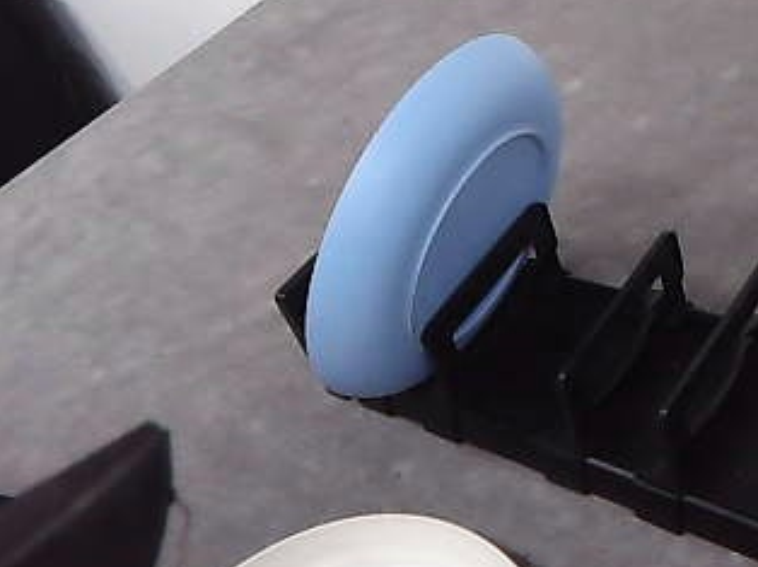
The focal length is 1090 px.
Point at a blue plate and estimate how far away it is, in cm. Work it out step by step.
Position in the image: (462, 155)
Edges: (318, 377), (537, 55)
Span in the image = √((537 - 318)² + (377 - 55)²) = 389 px
True span ≈ 18.5 cm
Depth = focal length × true span / span in the image = 1090 × 18.5 / 389 = 51.8 cm
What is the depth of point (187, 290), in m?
0.740
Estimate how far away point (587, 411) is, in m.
0.514
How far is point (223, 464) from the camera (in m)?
0.604
